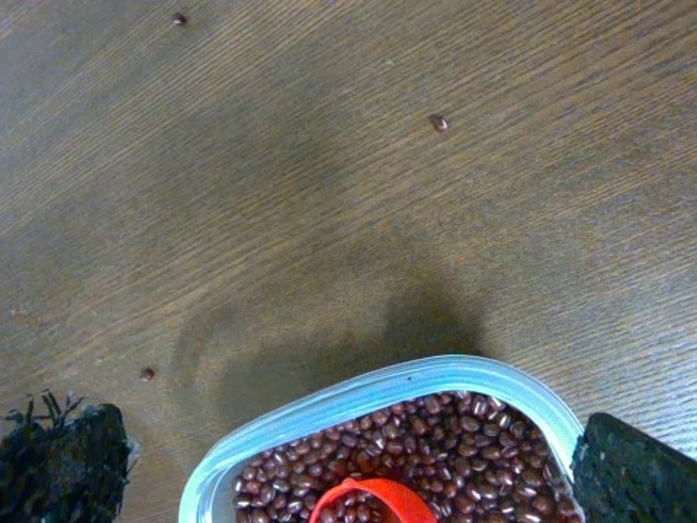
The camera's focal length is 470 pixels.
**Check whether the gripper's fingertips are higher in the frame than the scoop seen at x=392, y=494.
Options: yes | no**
yes

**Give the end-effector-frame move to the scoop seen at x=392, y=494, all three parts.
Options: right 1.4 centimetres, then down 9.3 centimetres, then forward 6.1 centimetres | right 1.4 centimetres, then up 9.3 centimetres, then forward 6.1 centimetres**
right 1.4 centimetres, then down 9.3 centimetres, then forward 6.1 centimetres

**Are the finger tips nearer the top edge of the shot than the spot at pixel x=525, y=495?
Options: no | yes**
yes

